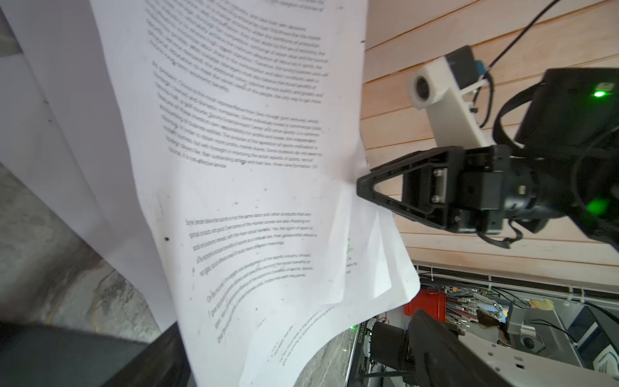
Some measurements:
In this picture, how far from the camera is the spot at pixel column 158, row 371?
~69 millimetres
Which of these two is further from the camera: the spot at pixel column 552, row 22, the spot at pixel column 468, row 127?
the spot at pixel column 552, row 22
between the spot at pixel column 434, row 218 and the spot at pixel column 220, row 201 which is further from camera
the spot at pixel column 434, row 218
